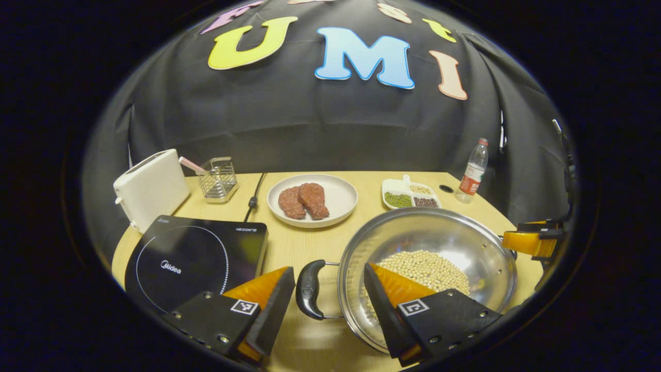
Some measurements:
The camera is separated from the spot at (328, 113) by 0.503 m.
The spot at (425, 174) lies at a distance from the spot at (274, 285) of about 0.666 m.
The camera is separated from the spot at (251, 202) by 0.348 m.
